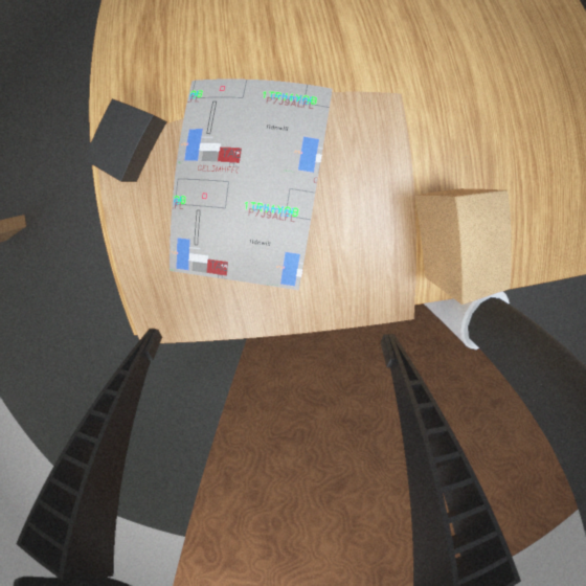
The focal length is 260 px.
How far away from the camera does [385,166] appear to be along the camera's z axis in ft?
0.778

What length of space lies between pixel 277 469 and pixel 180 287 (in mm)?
408

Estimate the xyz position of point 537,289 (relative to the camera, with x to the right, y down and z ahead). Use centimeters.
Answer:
(144.7, -2.2, 104.2)

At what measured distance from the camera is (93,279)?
1.078 meters

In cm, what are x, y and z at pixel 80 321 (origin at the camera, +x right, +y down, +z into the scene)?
(-127.9, 17.3, 117.4)

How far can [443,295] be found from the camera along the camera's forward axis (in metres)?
0.287

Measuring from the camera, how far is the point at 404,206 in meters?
0.251

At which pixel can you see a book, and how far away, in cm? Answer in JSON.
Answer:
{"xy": [247, 179], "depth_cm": 22.1}

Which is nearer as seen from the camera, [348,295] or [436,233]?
[436,233]

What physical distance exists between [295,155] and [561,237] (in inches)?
17.06

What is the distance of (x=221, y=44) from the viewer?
0.186m

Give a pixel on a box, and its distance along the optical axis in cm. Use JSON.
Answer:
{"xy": [466, 241], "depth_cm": 18.1}

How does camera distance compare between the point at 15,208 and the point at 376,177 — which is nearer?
the point at 376,177

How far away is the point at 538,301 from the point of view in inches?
42.10

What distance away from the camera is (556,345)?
14.9cm

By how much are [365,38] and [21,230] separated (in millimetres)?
2008

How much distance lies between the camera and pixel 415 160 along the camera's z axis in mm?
233

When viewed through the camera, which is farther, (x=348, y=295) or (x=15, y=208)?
(x=15, y=208)

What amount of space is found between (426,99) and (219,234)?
0.276 m
